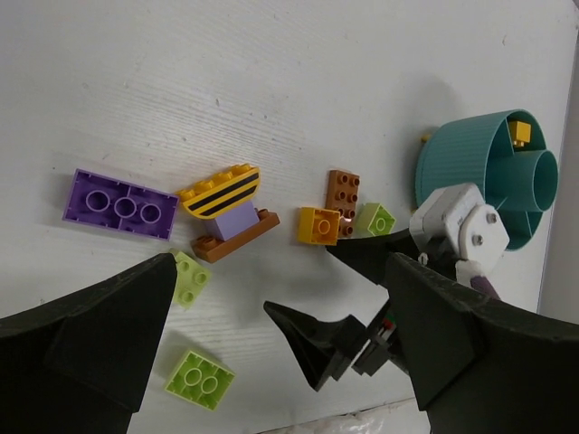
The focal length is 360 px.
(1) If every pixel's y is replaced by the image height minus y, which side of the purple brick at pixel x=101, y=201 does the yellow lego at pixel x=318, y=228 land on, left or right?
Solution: right
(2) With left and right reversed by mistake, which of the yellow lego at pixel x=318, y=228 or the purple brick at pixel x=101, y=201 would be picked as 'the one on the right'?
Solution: the purple brick
